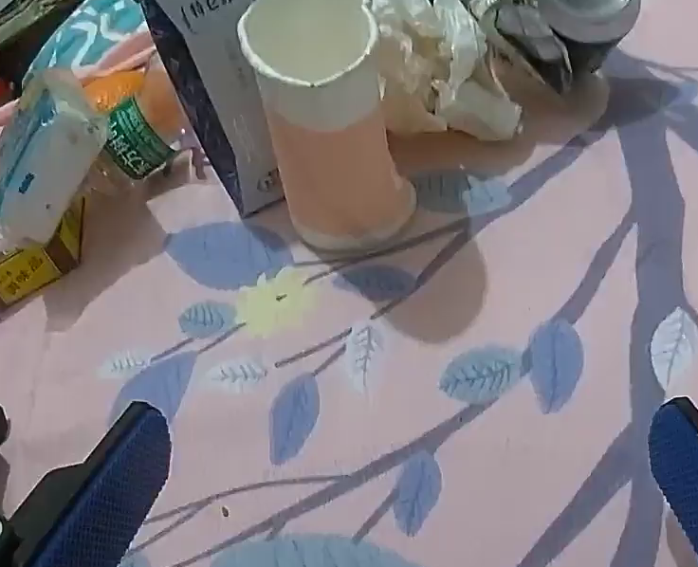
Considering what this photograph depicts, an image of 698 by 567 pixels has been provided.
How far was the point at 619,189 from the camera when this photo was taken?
0.196 metres

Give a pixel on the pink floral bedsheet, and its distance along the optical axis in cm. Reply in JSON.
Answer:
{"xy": [599, 305], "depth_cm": 16.7}

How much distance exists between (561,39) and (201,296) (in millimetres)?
173

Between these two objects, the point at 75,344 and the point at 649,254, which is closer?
the point at 649,254

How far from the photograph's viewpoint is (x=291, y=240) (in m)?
0.233

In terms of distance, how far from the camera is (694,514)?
8.3cm

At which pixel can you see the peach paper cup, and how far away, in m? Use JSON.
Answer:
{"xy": [339, 135], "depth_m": 0.178}

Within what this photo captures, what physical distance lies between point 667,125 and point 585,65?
0.141 feet

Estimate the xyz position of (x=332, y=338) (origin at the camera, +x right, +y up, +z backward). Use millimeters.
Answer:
(-6, -18, -192)

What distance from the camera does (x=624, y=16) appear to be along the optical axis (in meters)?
0.198

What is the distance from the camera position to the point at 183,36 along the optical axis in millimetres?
196

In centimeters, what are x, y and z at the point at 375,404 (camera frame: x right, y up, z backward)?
(0.7, -3.6, -17.0)

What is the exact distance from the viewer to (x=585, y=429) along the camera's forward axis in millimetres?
143

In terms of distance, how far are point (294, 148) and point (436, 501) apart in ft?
0.378

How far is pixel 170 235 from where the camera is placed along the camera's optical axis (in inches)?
10.38

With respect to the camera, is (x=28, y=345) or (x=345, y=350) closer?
(x=345, y=350)

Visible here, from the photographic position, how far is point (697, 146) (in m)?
0.197

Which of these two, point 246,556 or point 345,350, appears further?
point 345,350

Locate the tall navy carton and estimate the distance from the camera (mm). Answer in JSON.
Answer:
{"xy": [211, 49], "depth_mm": 202}

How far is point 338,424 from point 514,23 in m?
0.158
